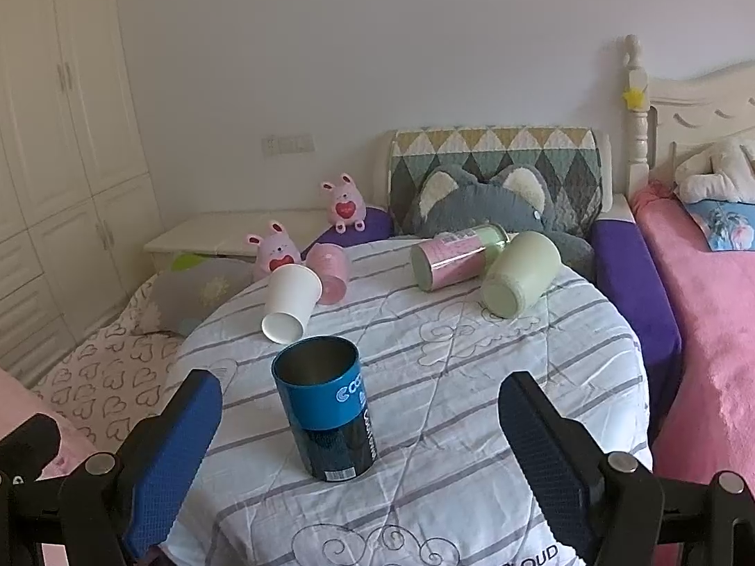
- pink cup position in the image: column 331, row 271
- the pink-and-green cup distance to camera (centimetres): 56.3
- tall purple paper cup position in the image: Not in frame.
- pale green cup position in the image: column 519, row 273
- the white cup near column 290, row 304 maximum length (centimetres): 10.6
